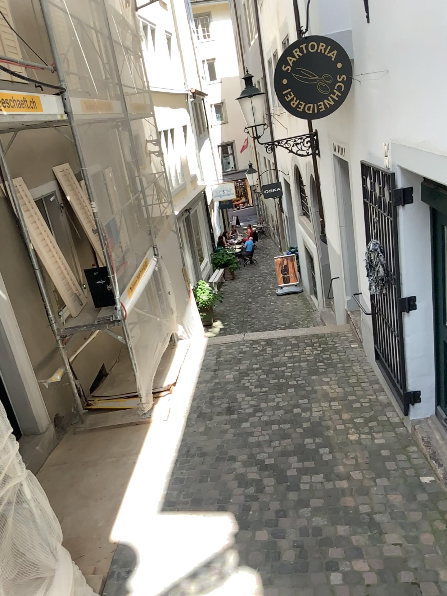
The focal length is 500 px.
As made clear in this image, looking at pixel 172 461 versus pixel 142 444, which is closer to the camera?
pixel 172 461

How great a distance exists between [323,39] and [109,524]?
3.98 metres

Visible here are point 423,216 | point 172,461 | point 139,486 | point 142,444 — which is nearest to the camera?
point 423,216

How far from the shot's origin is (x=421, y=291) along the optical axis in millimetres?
3787

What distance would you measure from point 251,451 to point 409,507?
1457 mm

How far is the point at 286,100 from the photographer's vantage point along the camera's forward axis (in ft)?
13.0

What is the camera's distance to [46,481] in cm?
439

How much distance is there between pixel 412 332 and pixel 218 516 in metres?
2.06

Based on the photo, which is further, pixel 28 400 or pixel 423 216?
pixel 28 400

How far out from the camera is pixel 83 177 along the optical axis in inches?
184

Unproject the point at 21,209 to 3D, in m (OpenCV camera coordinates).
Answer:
(-1.96, -0.83, 4.77)

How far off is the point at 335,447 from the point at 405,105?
277 cm

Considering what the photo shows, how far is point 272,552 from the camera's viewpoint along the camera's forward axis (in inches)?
124

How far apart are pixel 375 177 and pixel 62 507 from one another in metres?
3.75

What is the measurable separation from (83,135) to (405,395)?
377 cm

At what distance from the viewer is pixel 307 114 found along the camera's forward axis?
3.89m

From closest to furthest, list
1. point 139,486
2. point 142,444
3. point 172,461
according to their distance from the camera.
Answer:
point 139,486, point 172,461, point 142,444

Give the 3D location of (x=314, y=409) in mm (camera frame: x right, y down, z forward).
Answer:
(901, 1137, 4965)

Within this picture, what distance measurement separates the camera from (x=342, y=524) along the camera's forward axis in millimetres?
3307

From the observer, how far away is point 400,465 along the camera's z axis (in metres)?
3.84

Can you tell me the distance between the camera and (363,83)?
154 inches

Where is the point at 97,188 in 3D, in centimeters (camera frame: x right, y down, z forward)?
(-123, -105, 481)

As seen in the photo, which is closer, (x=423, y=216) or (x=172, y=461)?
(x=423, y=216)
